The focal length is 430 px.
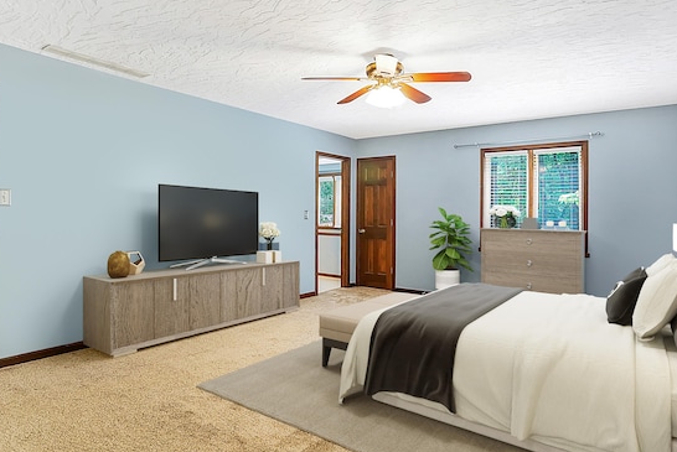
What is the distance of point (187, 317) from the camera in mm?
4127

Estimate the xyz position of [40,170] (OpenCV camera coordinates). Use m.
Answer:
(-2.41, -0.46, 3.59)

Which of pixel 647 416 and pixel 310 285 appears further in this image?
pixel 310 285

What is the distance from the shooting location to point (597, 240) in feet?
16.4

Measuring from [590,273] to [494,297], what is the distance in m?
2.68

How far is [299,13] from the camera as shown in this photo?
268 cm

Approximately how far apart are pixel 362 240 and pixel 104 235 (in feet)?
13.0

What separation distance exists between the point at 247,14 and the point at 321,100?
2.03 metres

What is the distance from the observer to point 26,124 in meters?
3.50

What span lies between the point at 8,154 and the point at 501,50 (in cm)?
386

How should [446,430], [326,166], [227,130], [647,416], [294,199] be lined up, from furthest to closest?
[326,166], [294,199], [227,130], [446,430], [647,416]

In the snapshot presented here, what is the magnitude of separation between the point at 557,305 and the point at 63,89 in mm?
4291

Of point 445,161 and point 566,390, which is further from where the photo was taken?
point 445,161

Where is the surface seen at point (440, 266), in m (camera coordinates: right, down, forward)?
(1.40, 0.56, 5.81)

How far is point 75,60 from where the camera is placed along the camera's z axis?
3660 mm

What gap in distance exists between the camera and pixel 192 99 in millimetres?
4683

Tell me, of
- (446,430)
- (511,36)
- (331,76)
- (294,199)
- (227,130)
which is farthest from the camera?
(294,199)

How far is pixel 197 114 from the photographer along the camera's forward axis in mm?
4735

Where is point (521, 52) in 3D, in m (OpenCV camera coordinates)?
(1.40, -1.33, 3.19)

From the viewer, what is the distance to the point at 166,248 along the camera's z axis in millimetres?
4266

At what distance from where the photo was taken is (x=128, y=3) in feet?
8.61

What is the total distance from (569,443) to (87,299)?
3771 millimetres

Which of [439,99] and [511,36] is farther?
[439,99]
